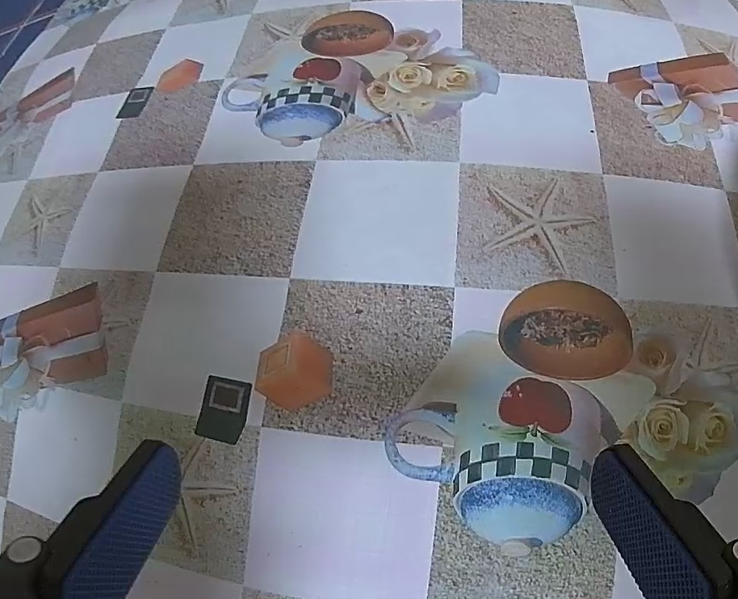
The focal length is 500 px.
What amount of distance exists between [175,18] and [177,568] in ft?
1.106

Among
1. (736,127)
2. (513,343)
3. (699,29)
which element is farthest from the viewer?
(699,29)

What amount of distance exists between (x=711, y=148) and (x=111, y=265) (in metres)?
0.304

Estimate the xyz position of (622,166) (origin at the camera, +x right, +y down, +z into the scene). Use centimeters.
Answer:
(11.6, -6.1, 20.1)

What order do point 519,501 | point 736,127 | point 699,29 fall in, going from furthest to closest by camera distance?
point 699,29, point 736,127, point 519,501

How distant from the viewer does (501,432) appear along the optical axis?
0.542 ft

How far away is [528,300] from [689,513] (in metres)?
0.118

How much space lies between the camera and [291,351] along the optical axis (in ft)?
0.619

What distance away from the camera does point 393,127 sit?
0.741ft

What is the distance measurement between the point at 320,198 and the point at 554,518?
160 millimetres

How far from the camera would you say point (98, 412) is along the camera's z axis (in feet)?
0.621

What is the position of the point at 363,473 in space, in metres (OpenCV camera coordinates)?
(-0.002, 0.061, 0.167)

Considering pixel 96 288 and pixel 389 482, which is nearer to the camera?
pixel 389 482

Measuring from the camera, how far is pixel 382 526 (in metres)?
0.159

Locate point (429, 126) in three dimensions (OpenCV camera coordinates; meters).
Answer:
(0.028, -0.082, 0.223)

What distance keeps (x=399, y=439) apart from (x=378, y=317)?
47 mm

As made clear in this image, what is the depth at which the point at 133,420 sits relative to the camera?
0.609 ft

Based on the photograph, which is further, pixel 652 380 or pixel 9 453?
pixel 9 453

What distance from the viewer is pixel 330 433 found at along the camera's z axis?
0.174m

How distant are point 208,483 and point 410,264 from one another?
0.381 ft

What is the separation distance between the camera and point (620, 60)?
0.222m

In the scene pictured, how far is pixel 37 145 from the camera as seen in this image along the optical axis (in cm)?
26.8

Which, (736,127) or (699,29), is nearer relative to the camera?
(736,127)
